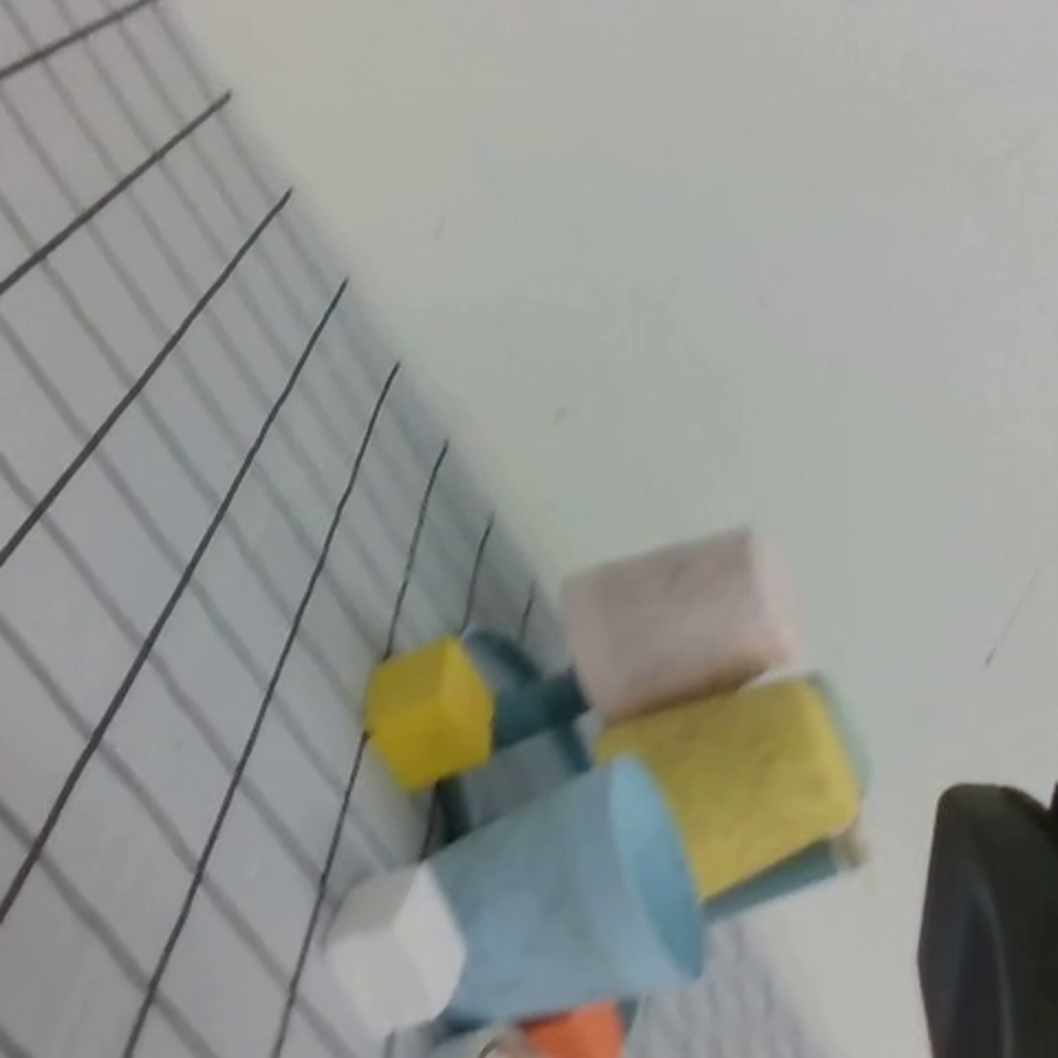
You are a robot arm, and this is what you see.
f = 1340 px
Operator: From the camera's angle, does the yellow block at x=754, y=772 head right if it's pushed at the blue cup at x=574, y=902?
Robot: No.
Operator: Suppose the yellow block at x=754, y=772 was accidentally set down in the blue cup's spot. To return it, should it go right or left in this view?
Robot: Right.
